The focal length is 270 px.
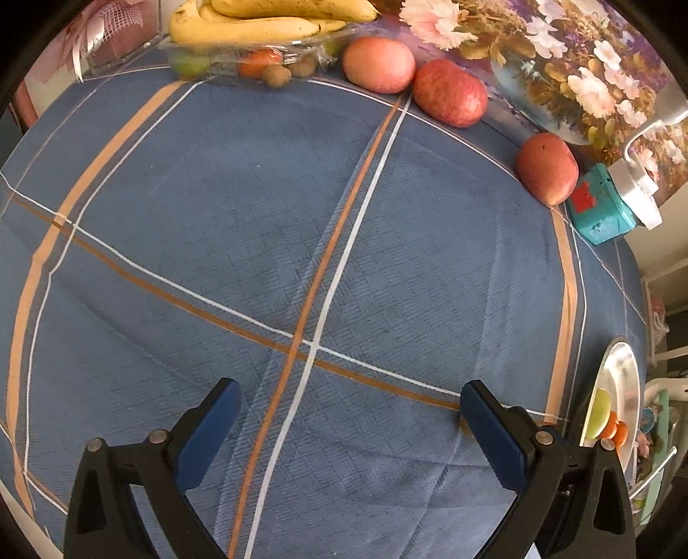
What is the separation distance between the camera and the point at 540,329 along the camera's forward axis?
17.1 centimetres

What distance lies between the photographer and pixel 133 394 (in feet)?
0.336

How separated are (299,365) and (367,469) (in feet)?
0.228

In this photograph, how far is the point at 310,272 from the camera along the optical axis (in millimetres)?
142

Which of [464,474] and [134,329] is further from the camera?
[464,474]

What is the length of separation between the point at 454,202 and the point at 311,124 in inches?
4.91

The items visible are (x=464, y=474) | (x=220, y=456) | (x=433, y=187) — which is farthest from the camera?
(x=433, y=187)

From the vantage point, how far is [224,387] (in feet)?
0.307

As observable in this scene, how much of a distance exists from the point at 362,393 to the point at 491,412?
69 millimetres

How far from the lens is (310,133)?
166 mm

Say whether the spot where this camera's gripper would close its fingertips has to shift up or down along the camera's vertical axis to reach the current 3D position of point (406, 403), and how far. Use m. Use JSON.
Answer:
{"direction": "down", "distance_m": 0.022}

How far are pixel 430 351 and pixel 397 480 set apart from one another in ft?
0.259

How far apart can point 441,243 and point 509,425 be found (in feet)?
0.410

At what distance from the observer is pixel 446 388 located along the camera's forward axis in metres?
0.144

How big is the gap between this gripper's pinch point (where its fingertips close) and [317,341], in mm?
22

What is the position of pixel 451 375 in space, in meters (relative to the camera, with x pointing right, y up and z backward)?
(0.063, -0.044, -0.147)

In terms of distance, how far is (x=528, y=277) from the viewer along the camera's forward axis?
0.177 meters

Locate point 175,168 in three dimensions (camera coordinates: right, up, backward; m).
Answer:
(-0.120, 0.093, -0.137)

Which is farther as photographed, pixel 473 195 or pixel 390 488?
pixel 473 195

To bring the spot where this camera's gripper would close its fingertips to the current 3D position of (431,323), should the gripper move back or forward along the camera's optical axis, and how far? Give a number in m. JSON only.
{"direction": "forward", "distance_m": 0.021}

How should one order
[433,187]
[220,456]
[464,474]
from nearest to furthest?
1. [220,456]
2. [464,474]
3. [433,187]

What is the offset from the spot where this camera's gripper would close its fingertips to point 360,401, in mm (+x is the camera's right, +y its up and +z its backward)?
(7, -17, -1)

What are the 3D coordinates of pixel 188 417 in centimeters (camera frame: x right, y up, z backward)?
(-5.4, -3.9, -7.1)

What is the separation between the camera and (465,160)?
0.196 m

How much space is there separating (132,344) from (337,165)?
17.0 centimetres

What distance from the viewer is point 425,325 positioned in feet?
0.492

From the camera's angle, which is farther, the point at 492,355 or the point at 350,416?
the point at 492,355
